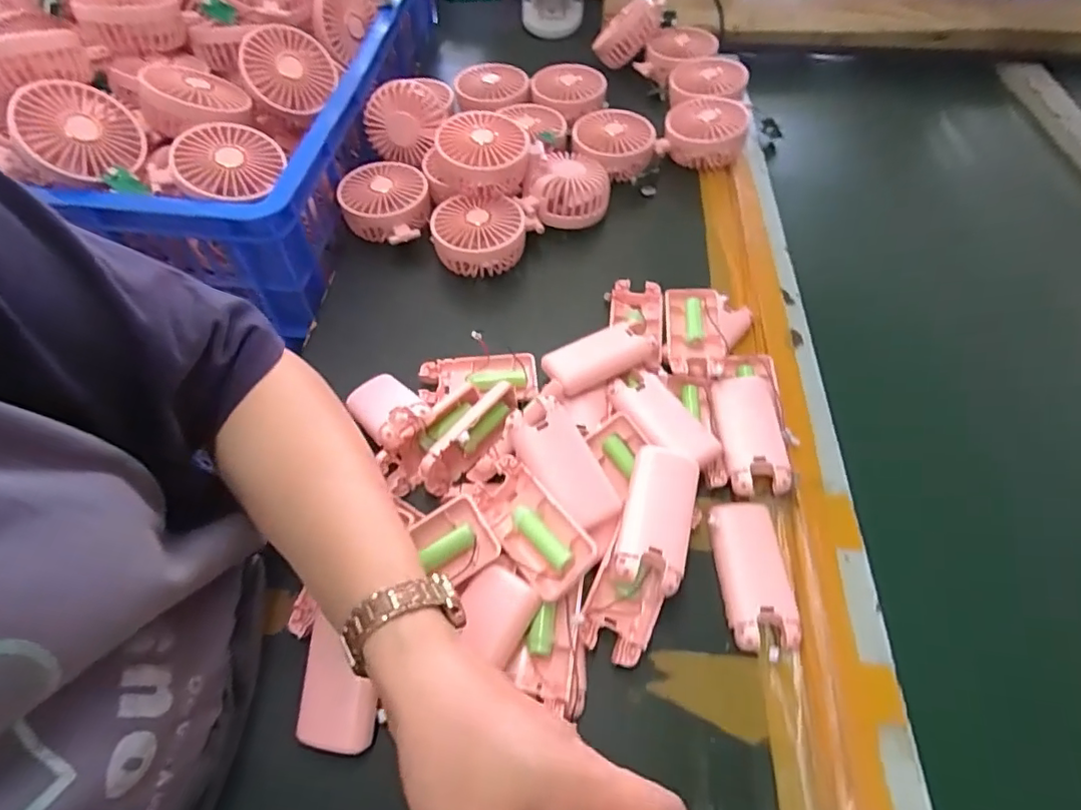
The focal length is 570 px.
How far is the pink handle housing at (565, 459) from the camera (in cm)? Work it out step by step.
Endpoints: (526, 407), (604, 525)
Physical size ≈ 9.6 cm
Size in pixels = √((604 − 526)² + (525 − 407)²) = 141 px
Distance = focal length × physical size / size in pixels = 570 × 9.6 / 141 = 38.8 cm
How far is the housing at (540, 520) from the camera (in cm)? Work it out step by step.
Endpoints: (469, 481), (564, 595)
Physical size ≈ 9.6 cm
Size in pixels = √((564 − 469)² + (595 − 481)²) = 148 px
Distance = focal length × physical size / size in pixels = 570 × 9.6 / 148 = 37.0 cm
